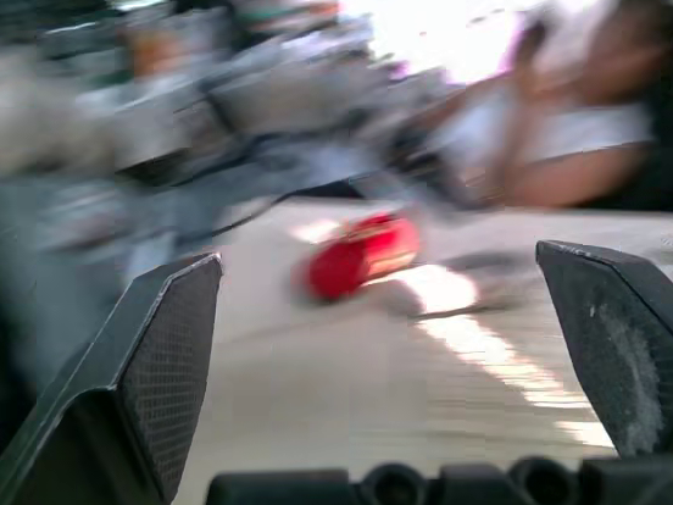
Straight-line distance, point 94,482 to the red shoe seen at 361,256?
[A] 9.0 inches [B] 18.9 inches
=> [B] 18.9 inches
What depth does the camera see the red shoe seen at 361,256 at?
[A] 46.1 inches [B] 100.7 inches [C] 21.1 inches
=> [C] 21.1 inches
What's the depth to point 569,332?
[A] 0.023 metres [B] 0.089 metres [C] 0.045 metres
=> [B] 0.089 metres
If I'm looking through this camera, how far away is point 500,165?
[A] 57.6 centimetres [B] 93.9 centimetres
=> [B] 93.9 centimetres
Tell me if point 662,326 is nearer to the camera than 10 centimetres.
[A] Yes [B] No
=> [A] Yes
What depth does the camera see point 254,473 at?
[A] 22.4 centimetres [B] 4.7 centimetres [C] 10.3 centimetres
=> [B] 4.7 centimetres
